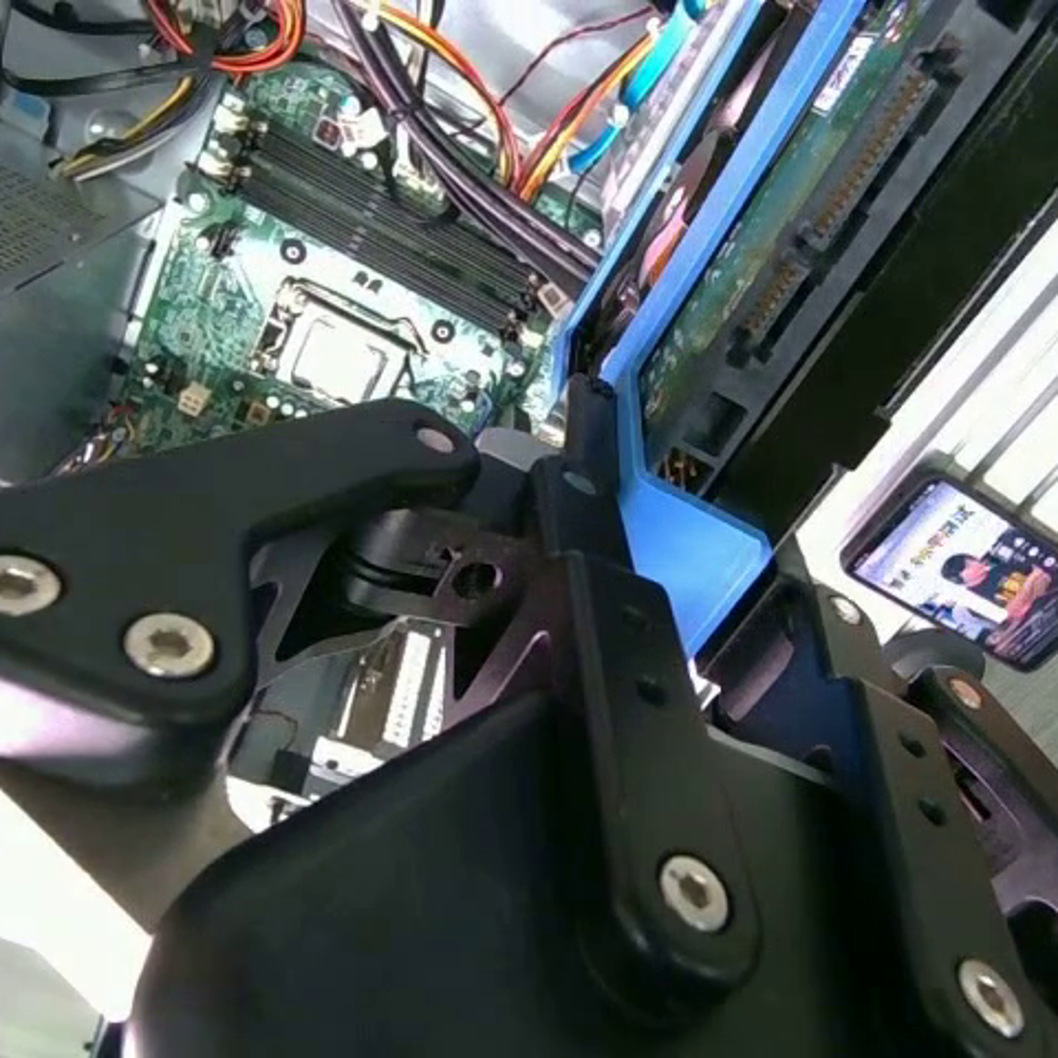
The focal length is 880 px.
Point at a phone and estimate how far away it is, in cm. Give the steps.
Location: (951, 556)
Opposite edges: (947, 627), (1015, 516)
Span in pixels = sqrt((1015 - 947)**2 + (627 - 516)**2) = 130 px
Physical span ~ 7.9 cm
Depth = focal length * physical span / span in pixels = 880 * 7.9 / 130 = 53.5 cm
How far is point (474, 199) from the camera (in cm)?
32.1
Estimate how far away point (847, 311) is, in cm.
12.4
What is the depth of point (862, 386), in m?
0.128
